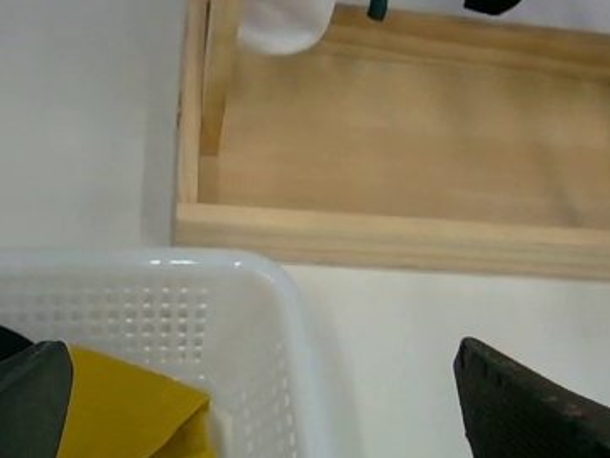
Looking through the camera, pixel (32, 398) is about 122 mm away.
Looking through the camera, pixel (97, 453) is about 338 mm away.
Looking through the camera, pixel (511, 286) is about 530 mm away.
Looking through the camera, pixel (259, 41) is about 492 mm away.
Looking through the camera, pixel (561, 176) is about 601 mm away.
Looking through the camera, pixel (318, 337) is about 471 mm away.
